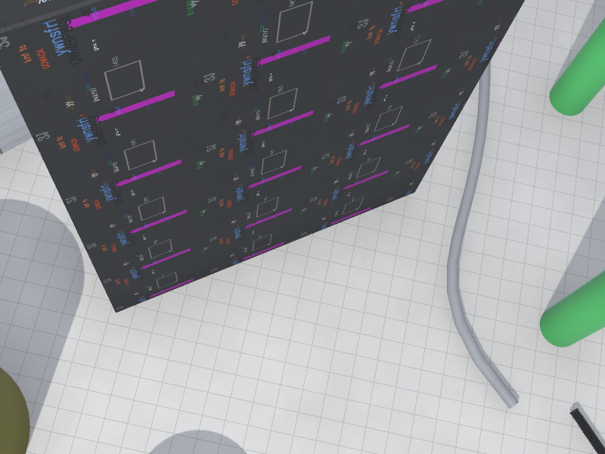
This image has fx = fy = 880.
depth to the surface at (476, 130): 560 mm
dist the surface at (265, 210) to the surface at (386, 261): 110 mm
camera depth of the surface at (28, 437): 478 mm
